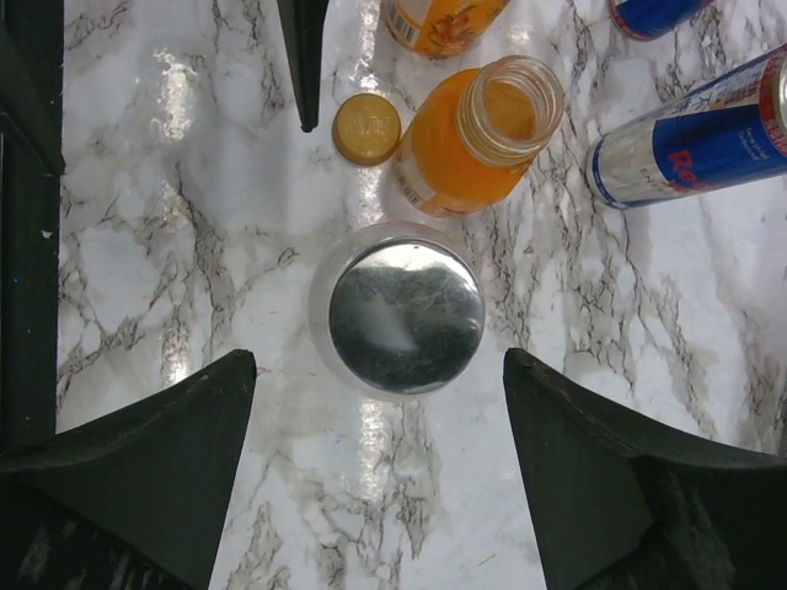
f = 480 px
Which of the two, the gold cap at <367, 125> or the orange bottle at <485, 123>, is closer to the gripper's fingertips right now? the orange bottle
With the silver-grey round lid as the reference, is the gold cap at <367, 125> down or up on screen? up
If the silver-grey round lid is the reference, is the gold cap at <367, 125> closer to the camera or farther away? farther
